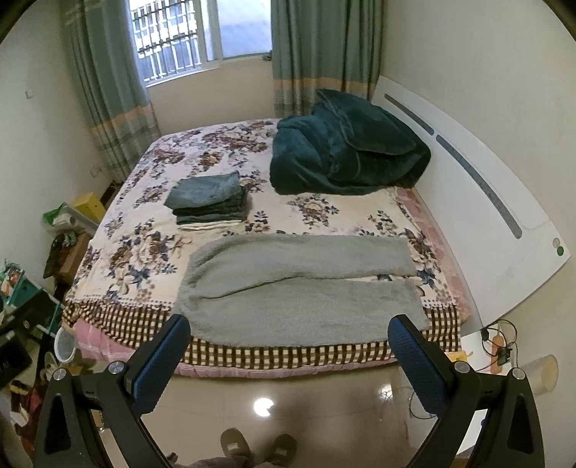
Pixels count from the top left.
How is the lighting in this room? Bright daylight, with a glare spot on the floor
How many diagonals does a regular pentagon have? A regular pentagon has five diagonals.
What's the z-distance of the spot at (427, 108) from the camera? 108.4 centimeters.
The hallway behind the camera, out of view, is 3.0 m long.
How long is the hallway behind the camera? The hallway is 3.0 m long.
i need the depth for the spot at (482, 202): 74.3 centimeters.
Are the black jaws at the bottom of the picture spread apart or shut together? The gripper is open, with its jaws spread well apart.
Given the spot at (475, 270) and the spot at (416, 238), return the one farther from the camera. The spot at (416, 238).
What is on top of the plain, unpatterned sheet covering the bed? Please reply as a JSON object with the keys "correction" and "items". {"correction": "The sheet is not plain; it has a floral print and a checkered border.", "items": ["dark teal bundle of bedding", "stack of folded cloth", "grey cloth spread out"]}
